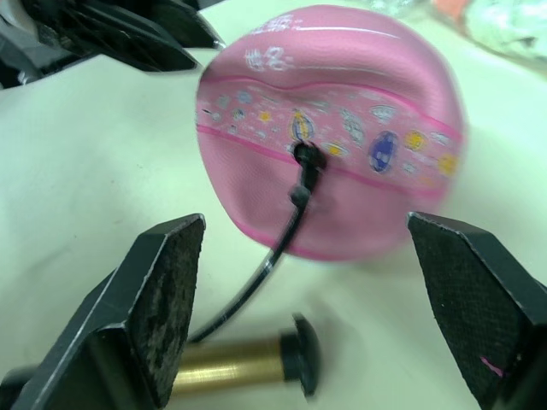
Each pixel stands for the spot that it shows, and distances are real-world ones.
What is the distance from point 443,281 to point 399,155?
0.120m

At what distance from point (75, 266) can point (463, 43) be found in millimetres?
515

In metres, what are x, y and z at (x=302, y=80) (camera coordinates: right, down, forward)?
(0.017, -0.073, 0.200)

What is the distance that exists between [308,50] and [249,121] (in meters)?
0.061

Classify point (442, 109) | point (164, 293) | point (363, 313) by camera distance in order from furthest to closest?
point (363, 313) → point (442, 109) → point (164, 293)

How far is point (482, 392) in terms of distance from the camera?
0.221 feet

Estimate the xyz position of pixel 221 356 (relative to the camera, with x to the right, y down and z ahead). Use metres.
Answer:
(-0.032, 0.095, 0.203)

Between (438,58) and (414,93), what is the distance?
21mm

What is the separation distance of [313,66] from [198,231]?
13.5 cm

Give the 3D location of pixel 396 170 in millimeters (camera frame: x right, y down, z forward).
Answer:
(70, -18, 191)

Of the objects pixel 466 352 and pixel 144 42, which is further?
pixel 144 42

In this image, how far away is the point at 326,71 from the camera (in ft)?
0.622

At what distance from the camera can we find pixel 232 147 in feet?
0.751

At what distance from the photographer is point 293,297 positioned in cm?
24.6

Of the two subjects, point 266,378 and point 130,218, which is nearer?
point 266,378

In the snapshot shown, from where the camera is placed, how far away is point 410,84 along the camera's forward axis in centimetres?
17.3

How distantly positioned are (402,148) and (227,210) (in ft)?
0.387

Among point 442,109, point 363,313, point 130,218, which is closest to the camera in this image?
point 442,109

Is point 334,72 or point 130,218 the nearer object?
point 334,72

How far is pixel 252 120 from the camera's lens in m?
0.225

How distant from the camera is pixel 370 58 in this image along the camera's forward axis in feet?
0.584

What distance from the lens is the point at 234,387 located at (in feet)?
0.654

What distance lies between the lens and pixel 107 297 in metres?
0.060
